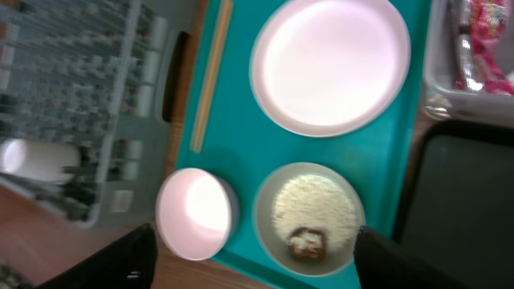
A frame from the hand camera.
Please give the horizontal and the vertical move that line up the jaws with the red wrapper at pixel 486,25.
Right: 22.0 cm, up: 7.1 cm

how far away is the red wrapper at pixel 486,25 from the camera in this shot
24.8 cm

